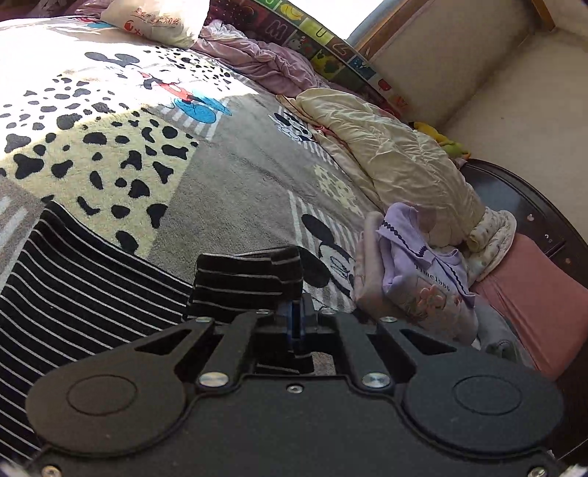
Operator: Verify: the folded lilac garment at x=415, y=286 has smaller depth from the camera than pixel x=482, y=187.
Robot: yes
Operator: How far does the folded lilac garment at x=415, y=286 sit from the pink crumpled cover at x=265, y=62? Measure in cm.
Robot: 104.8 centimeters
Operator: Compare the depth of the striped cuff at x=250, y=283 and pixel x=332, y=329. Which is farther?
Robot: the striped cuff at x=250, y=283
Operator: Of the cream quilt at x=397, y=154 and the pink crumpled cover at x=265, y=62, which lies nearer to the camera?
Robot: the cream quilt
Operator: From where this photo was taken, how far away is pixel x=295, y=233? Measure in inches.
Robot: 15.8 inches
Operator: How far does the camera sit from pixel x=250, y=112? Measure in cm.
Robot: 65.9 centimeters
